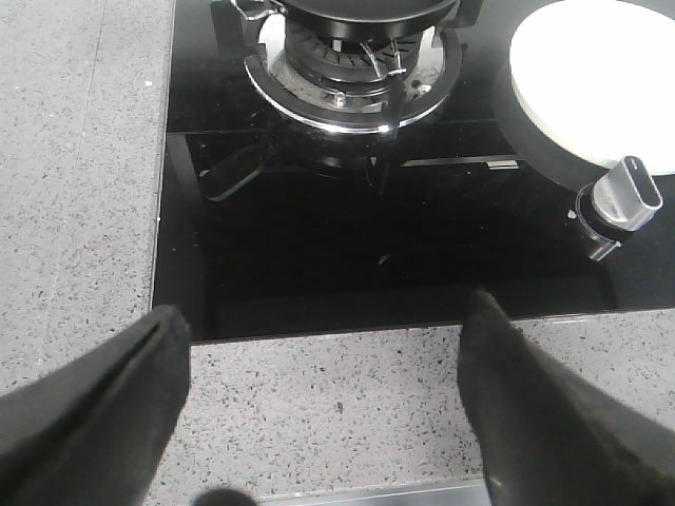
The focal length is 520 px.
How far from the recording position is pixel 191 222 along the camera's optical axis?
0.349m

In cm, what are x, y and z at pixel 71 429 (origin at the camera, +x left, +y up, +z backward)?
(3.6, -2.7, -6.9)

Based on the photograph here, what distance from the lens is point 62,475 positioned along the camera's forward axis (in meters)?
0.068

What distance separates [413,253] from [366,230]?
3.6 centimetres

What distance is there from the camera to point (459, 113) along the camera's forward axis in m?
0.411

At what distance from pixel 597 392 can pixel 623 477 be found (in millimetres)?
16

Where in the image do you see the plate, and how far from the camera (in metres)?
(606, 85), 0.429 metres

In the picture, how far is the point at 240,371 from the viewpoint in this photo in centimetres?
30.1

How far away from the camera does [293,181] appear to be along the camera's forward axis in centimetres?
36.9

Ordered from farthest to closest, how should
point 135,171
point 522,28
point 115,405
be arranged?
point 522,28, point 135,171, point 115,405

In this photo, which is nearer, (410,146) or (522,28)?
(410,146)

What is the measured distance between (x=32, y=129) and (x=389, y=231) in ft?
0.895

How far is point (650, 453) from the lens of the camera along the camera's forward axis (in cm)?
6.6

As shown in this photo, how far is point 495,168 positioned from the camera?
0.385 meters

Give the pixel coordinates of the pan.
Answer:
(359, 10)

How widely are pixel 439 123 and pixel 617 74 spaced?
166 mm

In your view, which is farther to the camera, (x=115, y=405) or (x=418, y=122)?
(x=418, y=122)

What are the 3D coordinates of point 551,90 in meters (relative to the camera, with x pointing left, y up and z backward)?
(-0.167, 0.110, -0.410)

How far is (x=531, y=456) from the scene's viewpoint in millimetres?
84
